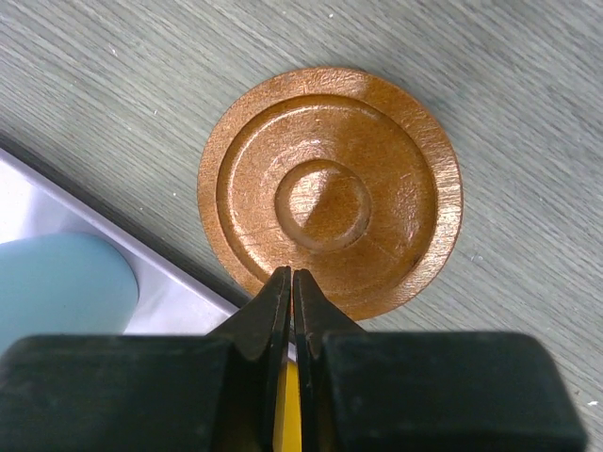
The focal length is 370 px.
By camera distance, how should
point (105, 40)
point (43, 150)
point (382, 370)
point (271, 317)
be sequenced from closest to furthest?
1. point (382, 370)
2. point (271, 317)
3. point (105, 40)
4. point (43, 150)

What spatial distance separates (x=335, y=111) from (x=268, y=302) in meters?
0.08

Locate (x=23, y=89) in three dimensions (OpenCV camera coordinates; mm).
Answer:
(-129, -66, 172)

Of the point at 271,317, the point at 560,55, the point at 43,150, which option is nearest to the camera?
the point at 271,317

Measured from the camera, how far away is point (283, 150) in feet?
0.48

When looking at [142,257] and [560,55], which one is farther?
[142,257]

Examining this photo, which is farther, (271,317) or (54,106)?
(54,106)

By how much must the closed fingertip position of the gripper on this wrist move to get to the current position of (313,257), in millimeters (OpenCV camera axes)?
(9, -6, 12)

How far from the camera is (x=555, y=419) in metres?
0.03

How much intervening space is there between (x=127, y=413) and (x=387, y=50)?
0.14m

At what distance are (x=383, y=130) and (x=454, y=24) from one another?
0.140 feet

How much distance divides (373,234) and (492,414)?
12.5 centimetres

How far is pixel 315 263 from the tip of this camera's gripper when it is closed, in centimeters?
1.6

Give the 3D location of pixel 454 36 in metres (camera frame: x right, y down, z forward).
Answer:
(0.056, -0.068, 0.129)

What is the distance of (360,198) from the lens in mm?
151

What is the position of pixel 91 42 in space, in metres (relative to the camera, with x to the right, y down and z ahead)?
(-0.088, -0.080, 0.157)

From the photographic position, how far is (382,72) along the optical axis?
138mm

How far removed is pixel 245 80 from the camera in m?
0.15

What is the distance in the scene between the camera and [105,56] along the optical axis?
0.16 meters

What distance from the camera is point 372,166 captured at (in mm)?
144

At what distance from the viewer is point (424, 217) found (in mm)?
146

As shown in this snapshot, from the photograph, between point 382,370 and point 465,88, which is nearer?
point 382,370

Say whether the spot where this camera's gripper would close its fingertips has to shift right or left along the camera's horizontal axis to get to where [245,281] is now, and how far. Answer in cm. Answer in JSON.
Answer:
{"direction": "left", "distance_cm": 2.1}

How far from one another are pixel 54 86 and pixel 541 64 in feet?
0.66

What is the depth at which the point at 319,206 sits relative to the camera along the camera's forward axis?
6.10 inches

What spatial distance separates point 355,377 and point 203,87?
14.7 cm

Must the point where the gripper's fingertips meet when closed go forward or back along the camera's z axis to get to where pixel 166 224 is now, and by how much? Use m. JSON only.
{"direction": "forward", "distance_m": 0.034}
